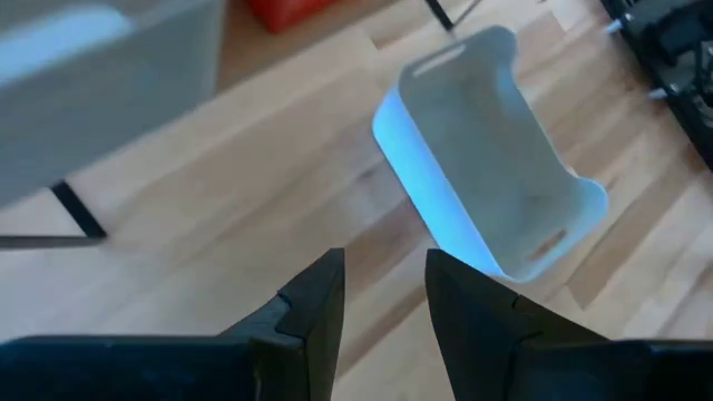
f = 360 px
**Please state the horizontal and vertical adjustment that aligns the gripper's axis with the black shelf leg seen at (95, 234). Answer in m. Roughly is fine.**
left by 0.21, down by 0.06

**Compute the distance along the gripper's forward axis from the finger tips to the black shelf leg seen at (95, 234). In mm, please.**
149

